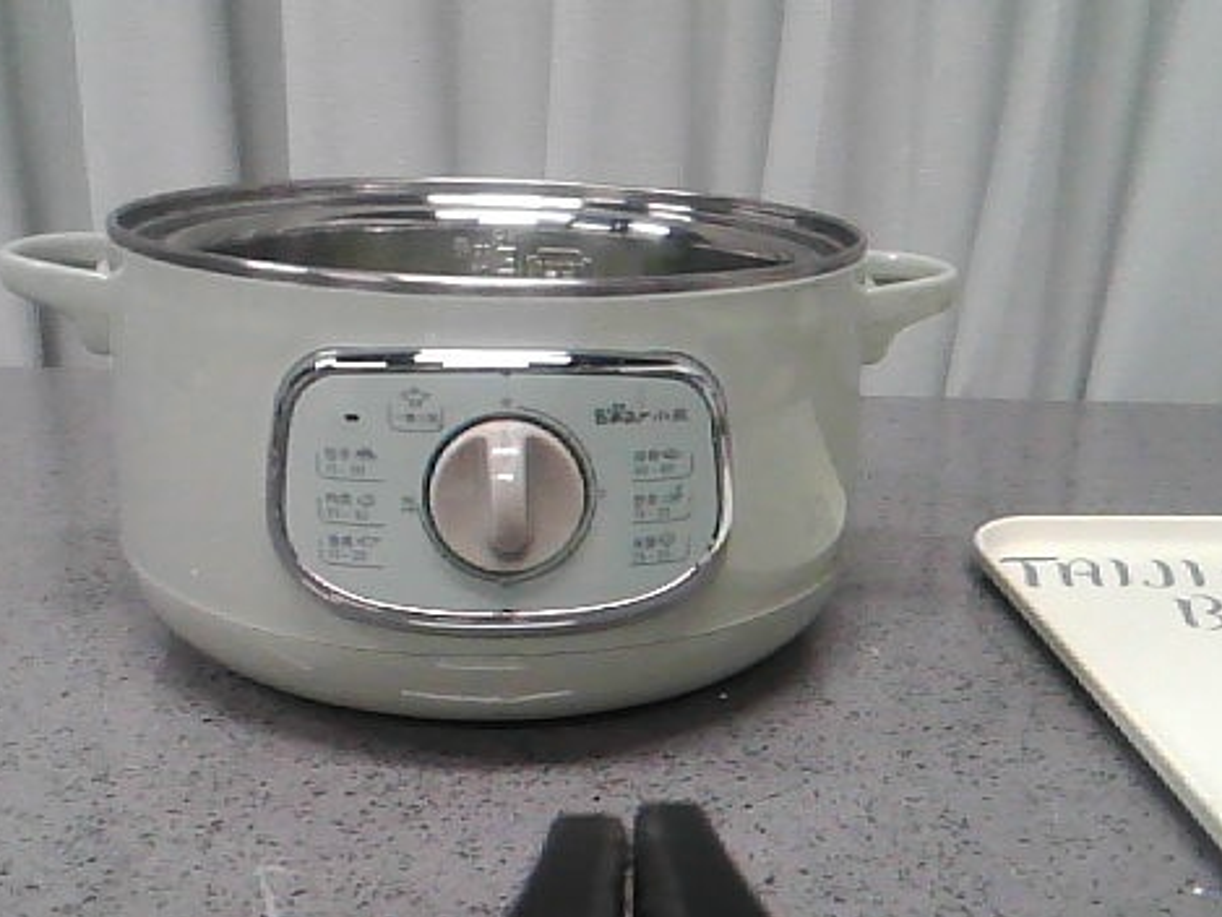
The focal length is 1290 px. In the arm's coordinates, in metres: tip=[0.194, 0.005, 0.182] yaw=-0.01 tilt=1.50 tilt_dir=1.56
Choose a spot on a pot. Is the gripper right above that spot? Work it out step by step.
Pot: pixel (478, 449)
Spot straight below the gripper: below the image
Offset right in the image ≈ -0.030 m
Offset up in the image ≈ 0.205 m
Image right, in the arm's axes = (cos(yaw), sin(yaw)) = (cos(-0.01), sin(-0.01)) = (1.000, -0.010)
Image up, in the arm's axes = (-sin(yaw), cos(yaw)) = (0.010, 1.000)
Move = offset right × image right + offset up × image up = -0.030 × (1.000, -0.010) + 0.205 × (0.010, 1.000) = (-0.028, 0.205) m
New position = tip + move = (0.194, 0.005) + (-0.028, 0.205) = (0.166, 0.210) m
Distance to move = √((-0.028)² + 0.205²) = 0.207 m
Lined up (within 0.02 m)? 0.207 ≥ 0.02, so no
